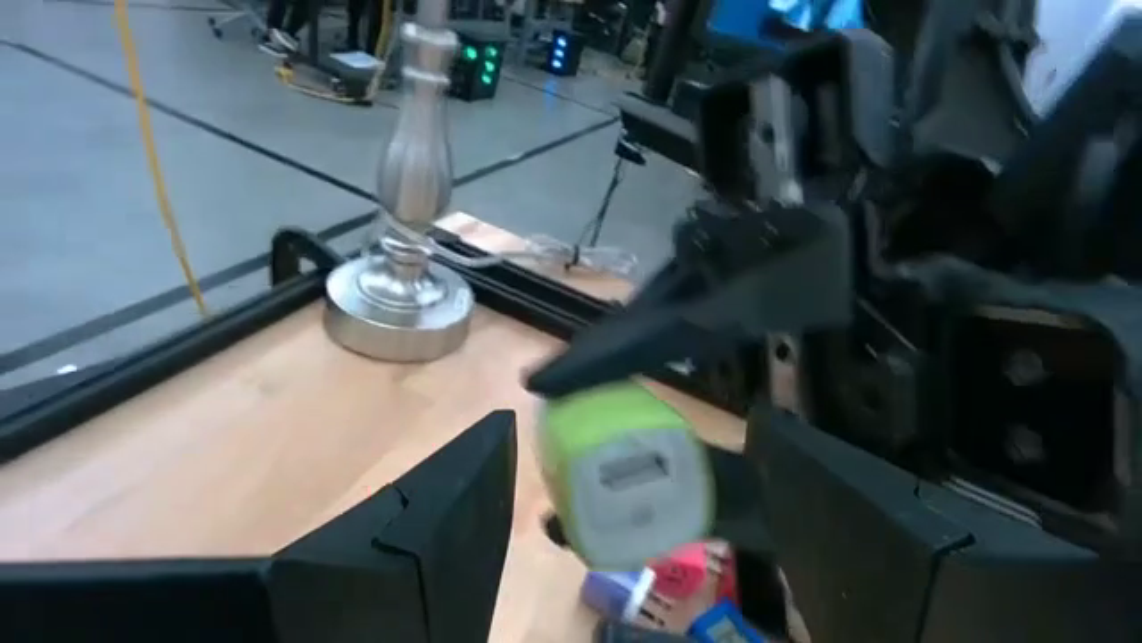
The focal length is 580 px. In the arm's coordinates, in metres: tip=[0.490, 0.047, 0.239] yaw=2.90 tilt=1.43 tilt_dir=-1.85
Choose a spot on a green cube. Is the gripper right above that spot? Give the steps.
Green cube: at (623, 468)
Going straight down, the gripper lands at: (629, 428)
Gap right in the picture ≈ 0.000 m
Gap up in the picture ≈ -0.007 m
Picture right, in the arm's axes = (cos(yaw), sin(yaw)) = (cos(2.90), sin(2.90)) = (-0.971, 0.239)
Picture up, in the arm's axes = (-sin(yaw), cos(yaw)) = (-0.239, -0.971)
Move = gap right × picture right + gap up × picture up = 0.000 × (-0.971, 0.239) + (-0.007) × (-0.239, -0.971) = (0.002, 0.007) m
Target = tip + move = (0.490, 0.047) + (0.002, 0.007) = (0.492, 0.054) m
Distance to move = √(0.002² + 0.007²) = 0.007 m
Lined up (within 0.02 m)? 0.007 < 0.02, so yes
